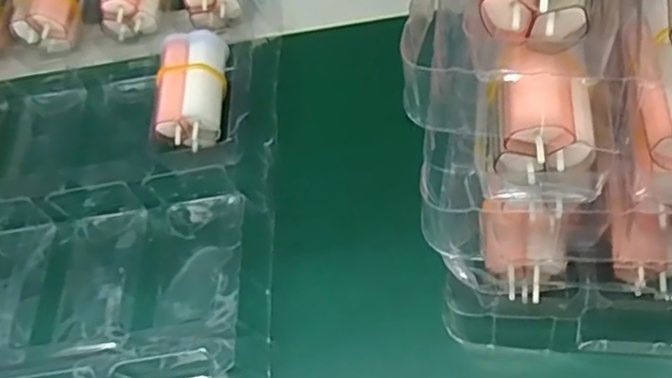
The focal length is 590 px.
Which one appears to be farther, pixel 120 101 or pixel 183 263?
pixel 120 101

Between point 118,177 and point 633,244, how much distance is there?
0.276 metres

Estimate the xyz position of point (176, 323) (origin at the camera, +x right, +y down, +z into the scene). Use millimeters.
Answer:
(-75, 65, 296)

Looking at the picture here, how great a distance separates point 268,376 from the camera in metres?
0.273

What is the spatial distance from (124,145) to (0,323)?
0.114 m

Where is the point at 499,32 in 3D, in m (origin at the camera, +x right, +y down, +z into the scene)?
(0.055, -0.052, 0.195)

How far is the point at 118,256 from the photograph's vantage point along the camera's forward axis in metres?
0.328

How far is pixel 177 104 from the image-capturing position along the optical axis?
335 millimetres

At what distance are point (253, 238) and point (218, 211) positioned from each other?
0.030 meters

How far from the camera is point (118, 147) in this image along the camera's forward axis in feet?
1.223

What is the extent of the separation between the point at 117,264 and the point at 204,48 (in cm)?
12.7

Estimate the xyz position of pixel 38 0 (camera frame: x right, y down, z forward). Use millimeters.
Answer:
(-178, -114, 400)

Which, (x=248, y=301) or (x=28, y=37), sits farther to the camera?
(x=28, y=37)

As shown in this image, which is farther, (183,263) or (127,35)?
(127,35)

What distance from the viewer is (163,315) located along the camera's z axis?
0.986ft

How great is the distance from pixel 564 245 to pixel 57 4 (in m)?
0.343

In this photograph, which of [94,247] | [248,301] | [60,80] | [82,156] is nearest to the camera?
[248,301]

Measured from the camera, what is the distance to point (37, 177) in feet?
1.207

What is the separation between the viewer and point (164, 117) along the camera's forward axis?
0.333m

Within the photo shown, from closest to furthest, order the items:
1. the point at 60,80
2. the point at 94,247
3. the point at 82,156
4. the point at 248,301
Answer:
the point at 248,301 < the point at 94,247 < the point at 82,156 < the point at 60,80

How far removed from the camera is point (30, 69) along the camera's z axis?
0.410 meters

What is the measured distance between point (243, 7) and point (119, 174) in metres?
0.127

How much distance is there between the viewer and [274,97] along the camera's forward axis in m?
0.361
